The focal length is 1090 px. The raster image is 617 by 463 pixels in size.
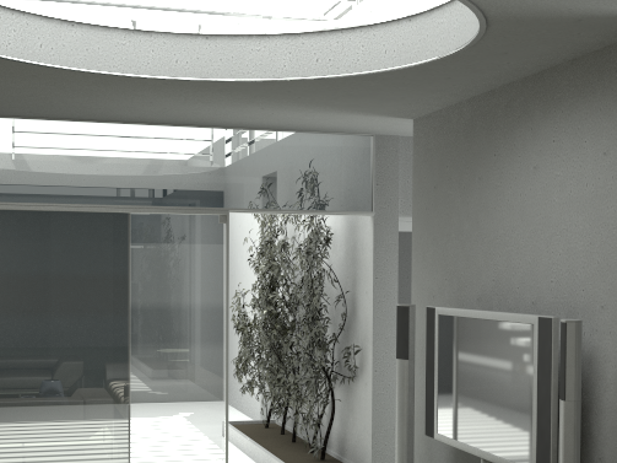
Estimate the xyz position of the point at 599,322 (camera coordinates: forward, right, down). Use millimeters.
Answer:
(4938, 1340, 417)

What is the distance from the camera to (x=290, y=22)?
19.1ft

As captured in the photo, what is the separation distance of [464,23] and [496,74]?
0.77m

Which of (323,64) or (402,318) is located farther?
(402,318)

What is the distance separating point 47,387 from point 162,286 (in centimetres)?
104

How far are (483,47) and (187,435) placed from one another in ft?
12.8

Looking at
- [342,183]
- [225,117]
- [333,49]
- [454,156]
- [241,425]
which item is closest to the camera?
[333,49]

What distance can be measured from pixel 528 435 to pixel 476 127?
6.61 feet

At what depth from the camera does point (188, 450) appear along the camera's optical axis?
303 inches

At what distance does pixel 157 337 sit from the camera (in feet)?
25.2

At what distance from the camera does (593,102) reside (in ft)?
16.6

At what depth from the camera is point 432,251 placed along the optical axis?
6.99 metres

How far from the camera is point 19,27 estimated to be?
5.51 m

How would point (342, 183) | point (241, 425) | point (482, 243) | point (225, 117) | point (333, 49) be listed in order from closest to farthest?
point (333, 49), point (482, 243), point (225, 117), point (342, 183), point (241, 425)

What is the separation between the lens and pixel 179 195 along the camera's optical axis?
7.80 meters

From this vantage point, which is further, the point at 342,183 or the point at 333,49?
the point at 342,183

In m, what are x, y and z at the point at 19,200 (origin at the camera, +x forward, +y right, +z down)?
(7.52, -1.96, -0.20)

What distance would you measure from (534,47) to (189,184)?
3417 millimetres

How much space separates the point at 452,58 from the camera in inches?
209

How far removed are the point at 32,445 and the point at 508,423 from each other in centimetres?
361

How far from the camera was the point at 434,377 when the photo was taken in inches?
247

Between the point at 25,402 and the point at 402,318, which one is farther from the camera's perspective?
the point at 25,402

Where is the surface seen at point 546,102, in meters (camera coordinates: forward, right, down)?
(5.52, 1.21, -0.65)
